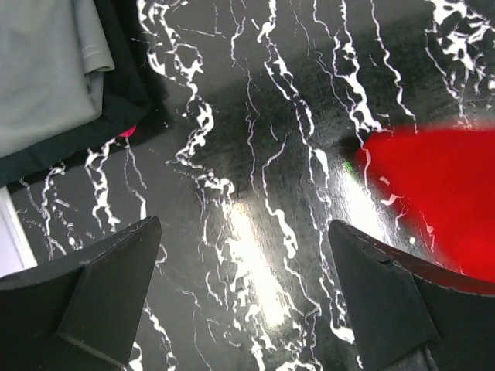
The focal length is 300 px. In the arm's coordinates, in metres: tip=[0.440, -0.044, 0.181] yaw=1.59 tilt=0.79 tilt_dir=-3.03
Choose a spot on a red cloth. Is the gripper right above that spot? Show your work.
Red cloth: at (441, 169)
Where the gripper would land: (261, 195)
Error right in the image ≈ 0.176 m
Error up in the image ≈ 0.029 m
Image right, in the arm's axes = (cos(yaw), sin(yaw)) = (cos(1.59), sin(1.59)) = (-0.019, 1.000)
Image up, in the arm's axes = (-sin(yaw), cos(yaw)) = (-1.000, -0.019)
Move = error right × image right + error up × image up = 0.176 × (-0.019, 1.000) + 0.029 × (-1.000, -0.019) = (-0.032, 0.175) m
Target = tip + move = (0.440, -0.044) + (-0.032, 0.175) = (0.408, 0.131) m
Distance to move = √((-0.032)² + 0.175²) = 0.178 m
Lined up (within 0.02 m)? 0.178 ≥ 0.02, so no
